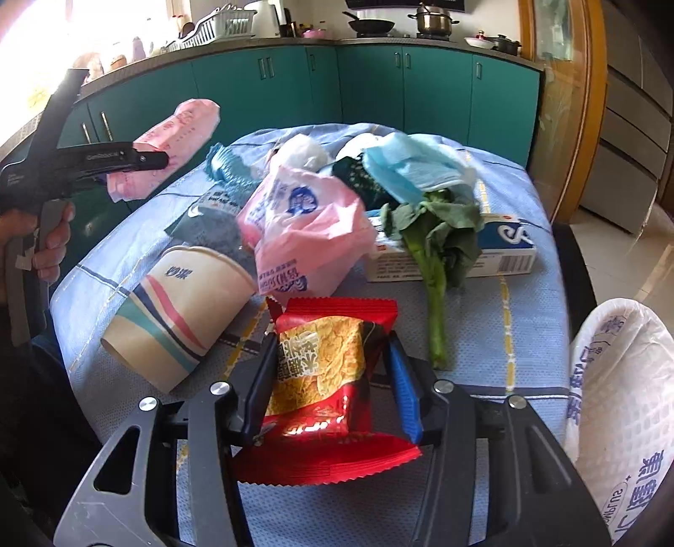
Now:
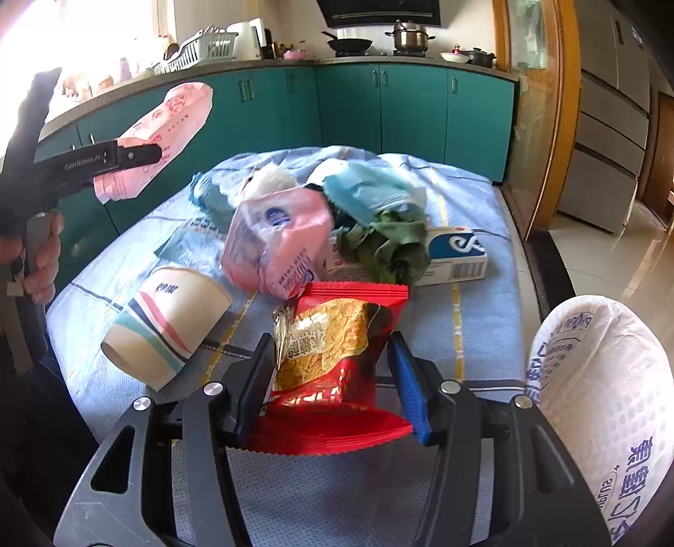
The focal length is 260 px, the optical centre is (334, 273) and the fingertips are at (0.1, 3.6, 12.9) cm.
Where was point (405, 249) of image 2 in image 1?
[457, 234]
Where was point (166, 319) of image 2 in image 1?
[177, 310]
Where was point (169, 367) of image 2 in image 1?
[179, 366]
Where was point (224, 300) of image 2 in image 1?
[247, 286]
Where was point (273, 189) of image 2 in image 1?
[303, 162]
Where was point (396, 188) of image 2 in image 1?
[446, 166]
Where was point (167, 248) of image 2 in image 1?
[180, 225]
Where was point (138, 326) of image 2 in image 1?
[144, 319]
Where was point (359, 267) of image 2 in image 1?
[405, 253]
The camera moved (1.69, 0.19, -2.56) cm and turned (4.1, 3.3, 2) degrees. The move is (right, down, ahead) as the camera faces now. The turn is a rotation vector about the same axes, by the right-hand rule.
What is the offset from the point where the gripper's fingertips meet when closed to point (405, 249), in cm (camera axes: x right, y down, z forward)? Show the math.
Same point in image 1: (457, 234)
Lens distortion: too large to triangulate
Estimated depth ≈ 16.9 cm
Right of the camera = (x − centre x) × depth ÷ focal length = (405 − 334) × 16.9 ÷ 260 = 4.6 cm
Down from the camera = (y − centre y) × depth ÷ focal length = (249 − 273) × 16.9 ÷ 260 = -1.6 cm
Offset = (right, down, depth) − fingertips = (4.6, -1.6, 16.9) − (0.1, 3.6, 12.9) = (4.5, -5.2, 4.0) cm
Between the fingers? no
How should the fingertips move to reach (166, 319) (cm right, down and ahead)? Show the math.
Same point in image 1: (177, 310)
Lens distortion: too large to triangulate
Estimated depth ≈ 13.6 cm
Right of the camera ≈ -10.4 cm
Down from the camera ≈ 2.9 cm
Offset = (right, down, depth) − fingertips = (-10.4, 2.9, 13.6) − (0.1, 3.6, 12.9) = (-10.5, -0.7, 0.7) cm
Between the fingers? no
